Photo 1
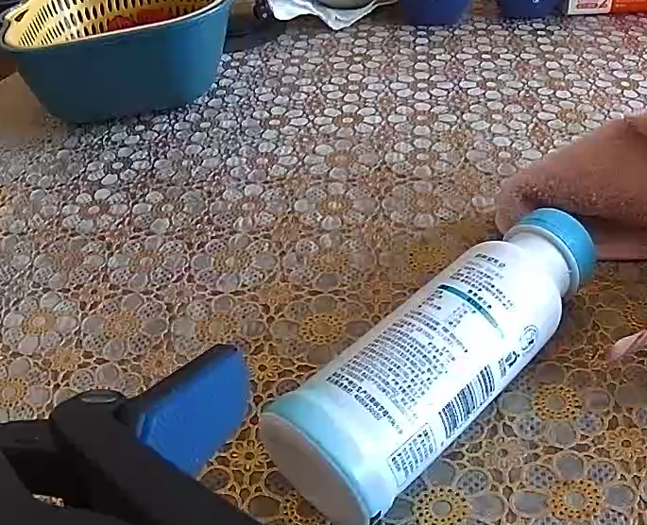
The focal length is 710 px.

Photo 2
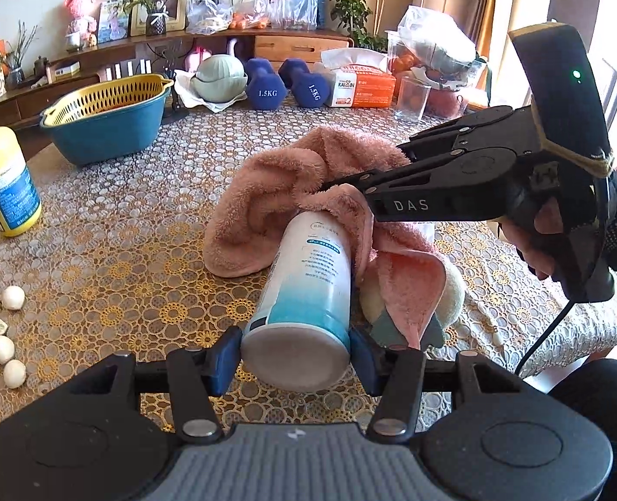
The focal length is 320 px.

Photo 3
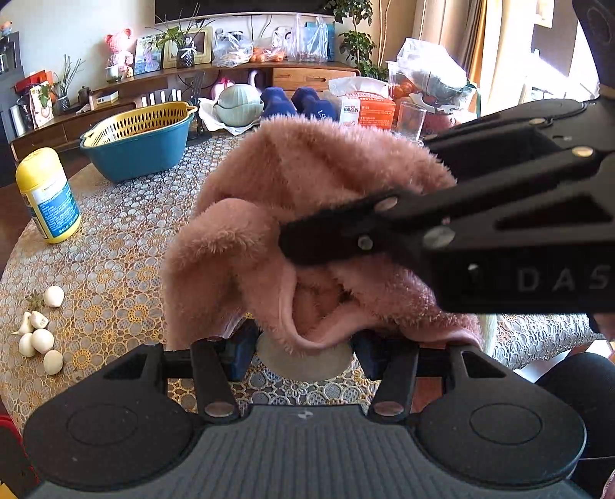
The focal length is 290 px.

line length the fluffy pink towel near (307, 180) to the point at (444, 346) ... 74 mm
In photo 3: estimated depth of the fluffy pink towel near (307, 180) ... 91 mm
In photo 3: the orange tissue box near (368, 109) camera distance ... 518 mm
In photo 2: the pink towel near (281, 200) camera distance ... 232 mm
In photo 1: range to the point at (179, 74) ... 461 mm
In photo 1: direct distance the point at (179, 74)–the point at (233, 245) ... 152 mm
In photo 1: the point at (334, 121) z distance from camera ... 464 mm
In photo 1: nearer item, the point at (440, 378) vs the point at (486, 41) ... the point at (440, 378)
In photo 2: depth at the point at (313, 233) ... 186 mm
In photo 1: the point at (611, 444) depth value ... 257 mm
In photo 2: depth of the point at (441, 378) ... 88 mm
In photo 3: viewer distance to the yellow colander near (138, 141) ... 307 mm
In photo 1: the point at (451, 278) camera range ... 271 mm
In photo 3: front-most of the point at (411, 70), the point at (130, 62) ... the point at (411, 70)
